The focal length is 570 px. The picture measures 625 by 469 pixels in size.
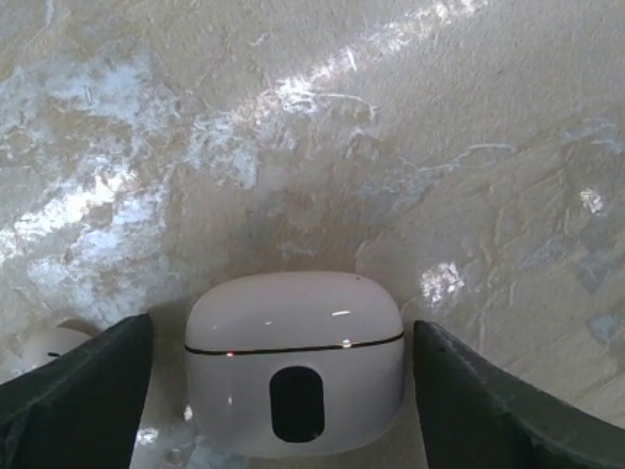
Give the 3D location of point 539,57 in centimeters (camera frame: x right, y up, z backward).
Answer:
(5.9, 4.6, -14.6)

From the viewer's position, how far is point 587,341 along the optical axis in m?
0.155

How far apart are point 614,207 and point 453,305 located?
5.0 centimetres

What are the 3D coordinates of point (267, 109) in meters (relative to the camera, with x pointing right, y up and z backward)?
(-0.012, 0.032, -0.146)

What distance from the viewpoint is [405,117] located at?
147 mm

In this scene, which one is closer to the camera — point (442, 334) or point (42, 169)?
point (442, 334)

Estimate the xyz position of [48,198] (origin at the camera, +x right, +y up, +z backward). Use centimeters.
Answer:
(-6.9, 0.9, -14.7)

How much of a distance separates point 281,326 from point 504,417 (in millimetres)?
59

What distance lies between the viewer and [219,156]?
5.78 inches

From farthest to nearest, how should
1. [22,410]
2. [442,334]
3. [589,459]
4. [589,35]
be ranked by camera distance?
1. [589,35]
2. [442,334]
3. [22,410]
4. [589,459]

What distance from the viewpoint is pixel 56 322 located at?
0.494 ft

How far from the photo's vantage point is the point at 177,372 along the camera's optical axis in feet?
0.502

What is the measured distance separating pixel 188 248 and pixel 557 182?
0.324ft

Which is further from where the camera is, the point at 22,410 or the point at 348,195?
the point at 348,195

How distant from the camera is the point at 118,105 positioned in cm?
14.5

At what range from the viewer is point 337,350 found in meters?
0.129

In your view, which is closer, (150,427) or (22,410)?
(22,410)

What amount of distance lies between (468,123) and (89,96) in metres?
0.098

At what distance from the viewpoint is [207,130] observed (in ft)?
0.479

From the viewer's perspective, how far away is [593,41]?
146 mm

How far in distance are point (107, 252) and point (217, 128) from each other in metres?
0.044

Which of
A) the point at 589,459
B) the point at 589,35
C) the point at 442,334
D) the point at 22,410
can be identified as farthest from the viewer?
the point at 589,35

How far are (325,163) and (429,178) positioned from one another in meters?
0.027
